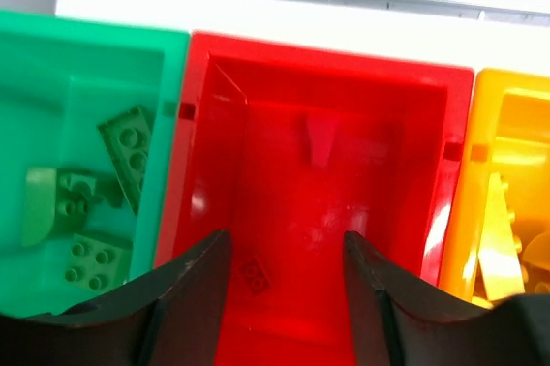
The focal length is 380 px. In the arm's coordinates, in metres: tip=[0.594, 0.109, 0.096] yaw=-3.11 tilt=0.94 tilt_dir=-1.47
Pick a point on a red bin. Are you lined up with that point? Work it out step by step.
Red bin: at (326, 56)
Spot straight below the gripper: (305, 230)
Offset right in the image ≈ 0.017 m
Offset up in the image ≈ 0.074 m
Image right, in the arm's axes = (cos(yaw), sin(yaw)) = (cos(-3.11), sin(-3.11)) = (-1.000, -0.032)
Image up, in the arm's axes = (-sin(yaw), cos(yaw)) = (0.032, -1.000)
Move = offset right · image right + offset up · image up = 0.017 · (-1.000, -0.032) + 0.074 · (0.032, -1.000) = (-0.015, -0.075) m
Goal = tip + move = (0.594, 0.109) + (-0.015, -0.075) = (0.579, 0.034) m
Length of the move = √((-0.015)² + (-0.075)²) = 0.076 m
Lined up (within 0.02 m)? 0.076 ≥ 0.02, so no
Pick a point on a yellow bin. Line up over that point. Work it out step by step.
Yellow bin: at (529, 85)
Spot straight below the gripper: (305, 230)
Offset right in the image ≈ 0.097 m
Offset up in the image ≈ 0.059 m
Image right, in the arm's axes = (cos(yaw), sin(yaw)) = (cos(-3.11), sin(-3.11)) = (-1.000, -0.032)
Image up, in the arm's axes = (-sin(yaw), cos(yaw)) = (0.032, -1.000)
Move = offset right · image right + offset up · image up = 0.097 · (-1.000, -0.032) + 0.059 · (0.032, -1.000) = (-0.095, -0.062) m
Goal = tip + move = (0.594, 0.109) + (-0.095, -0.062) = (0.499, 0.047) m
Length of the move = √((-0.095)² + (-0.062)²) = 0.113 m
Lined up to begin with (within 0.02 m)? 0.113 ≥ 0.02, so no
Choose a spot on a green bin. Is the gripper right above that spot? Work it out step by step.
Green bin: at (84, 32)
Spot straight below the gripper: (305, 230)
Offset right in the image ≈ -0.097 m
Offset up in the image ≈ 0.096 m
Image right, in the arm's axes = (cos(yaw), sin(yaw)) = (cos(-3.11), sin(-3.11)) = (-1.000, -0.032)
Image up, in the arm's axes = (-sin(yaw), cos(yaw)) = (0.032, -1.000)
Move = offset right · image right + offset up · image up = -0.097 · (-1.000, -0.032) + 0.096 · (0.032, -1.000) = (0.100, -0.093) m
Goal = tip + move = (0.594, 0.109) + (0.100, -0.093) = (0.694, 0.016) m
Length of the move = √(0.100² + (-0.093)²) = 0.137 m
Lined up (within 0.02 m)? 0.137 ≥ 0.02, so no
